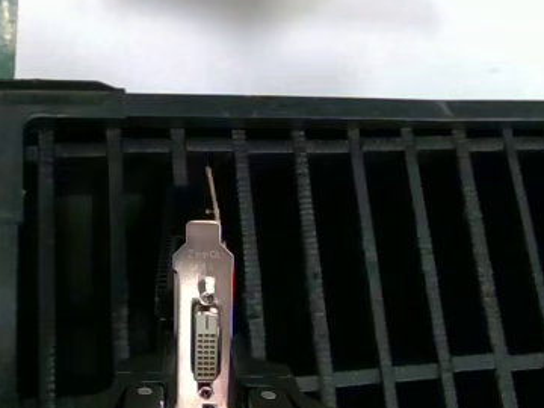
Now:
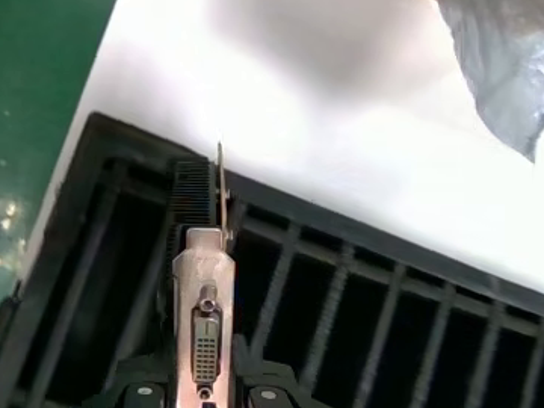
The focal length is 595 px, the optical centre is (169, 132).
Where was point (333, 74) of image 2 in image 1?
[244, 5]
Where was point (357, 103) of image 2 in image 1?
[276, 23]
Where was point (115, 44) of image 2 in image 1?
[30, 41]
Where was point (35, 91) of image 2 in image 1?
out of view
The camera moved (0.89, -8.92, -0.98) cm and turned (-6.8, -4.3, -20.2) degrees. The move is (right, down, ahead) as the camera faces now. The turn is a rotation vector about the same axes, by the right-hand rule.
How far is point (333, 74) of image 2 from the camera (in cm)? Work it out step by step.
Match in image 1: (244, 5)
Lens distortion: small
With the camera's turn undone = (244, 5) rotated by (6.8, 4.3, 20.2) degrees = (346, -28)
Shift in y = -28 - 74 = -102 px
Pixels from centre = -28 - 132 = -160 px
Depth = (focal length * move down - pixels from centre * move ahead) / shift = (595 * (-8.92) - (-160) * (-0.98)) / (-102) = (-5307.4 - 156.8) / (-102) = -5464.2 / (-102) = 53.6 cm
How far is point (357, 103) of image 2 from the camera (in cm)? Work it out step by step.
Match in image 1: (276, 23)
Lens distortion: small
With the camera's turn undone = (276, 23) rotated by (6.8, 4.3, 20.2) degrees = (371, 1)
Shift in y = 1 - 103 = -102 px
Pixels from centre = 1 - 132 = -131 px
Depth = (focal length * move down - pixels from centre * move ahead) / shift = (595 * (-8.92) - (-131) * (-0.98)) / (-102) = (-5307.4 - 128.38) / (-102) = -5435.78 / (-102) = 53.3 cm
